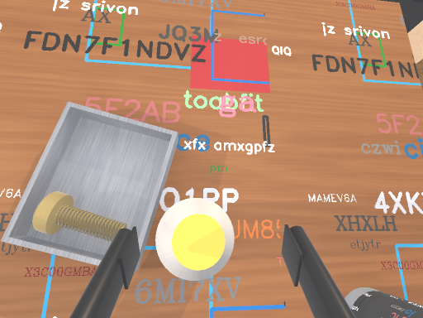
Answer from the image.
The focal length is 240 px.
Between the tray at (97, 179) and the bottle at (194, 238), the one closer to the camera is the bottle.
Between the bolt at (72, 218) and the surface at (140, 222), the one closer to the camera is the bolt at (72, 218).
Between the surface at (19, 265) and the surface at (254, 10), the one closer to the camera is the surface at (19, 265).
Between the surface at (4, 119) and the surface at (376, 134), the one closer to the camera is the surface at (4, 119).
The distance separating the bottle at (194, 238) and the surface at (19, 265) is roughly 20.8 cm.
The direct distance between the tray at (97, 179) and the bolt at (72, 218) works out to 5.0 cm.
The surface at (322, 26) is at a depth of 34.9 cm.
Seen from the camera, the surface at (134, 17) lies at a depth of 31.7 cm.
